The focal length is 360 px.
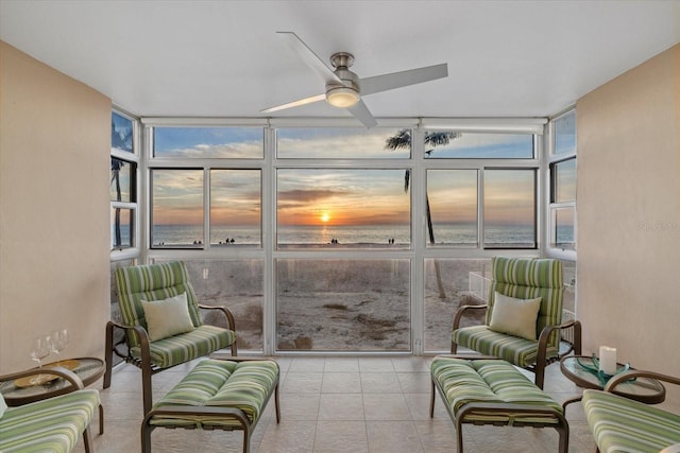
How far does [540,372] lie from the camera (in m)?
2.75

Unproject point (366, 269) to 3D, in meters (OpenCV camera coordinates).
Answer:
(0.29, 0.49, 4.04)

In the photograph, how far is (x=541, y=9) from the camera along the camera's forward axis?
1943 mm

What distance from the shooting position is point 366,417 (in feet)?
8.82

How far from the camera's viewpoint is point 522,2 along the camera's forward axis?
189 cm

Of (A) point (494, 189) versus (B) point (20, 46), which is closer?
(B) point (20, 46)

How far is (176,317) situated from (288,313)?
1250 millimetres

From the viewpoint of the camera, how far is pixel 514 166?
4.02 meters

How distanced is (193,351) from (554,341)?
9.66 ft

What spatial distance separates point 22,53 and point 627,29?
385 centimetres

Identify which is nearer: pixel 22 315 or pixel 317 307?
pixel 22 315

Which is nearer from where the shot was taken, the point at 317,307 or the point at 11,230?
the point at 11,230

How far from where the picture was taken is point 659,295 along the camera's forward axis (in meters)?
2.48

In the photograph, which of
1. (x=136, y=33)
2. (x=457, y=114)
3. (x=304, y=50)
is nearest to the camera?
(x=304, y=50)

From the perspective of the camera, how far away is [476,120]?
12.5 feet

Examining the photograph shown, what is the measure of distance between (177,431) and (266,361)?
0.77 meters

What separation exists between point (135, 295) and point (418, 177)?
118 inches

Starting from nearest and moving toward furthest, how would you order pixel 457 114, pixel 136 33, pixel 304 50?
pixel 304 50 < pixel 136 33 < pixel 457 114

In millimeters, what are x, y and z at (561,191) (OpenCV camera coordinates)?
(2351, -372, 3830)

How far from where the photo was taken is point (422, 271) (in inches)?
156

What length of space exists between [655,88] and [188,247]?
14.3 ft

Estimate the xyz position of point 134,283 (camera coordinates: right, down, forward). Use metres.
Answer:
(-1.81, 0.50, 3.17)

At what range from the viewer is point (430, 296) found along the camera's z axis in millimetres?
4051
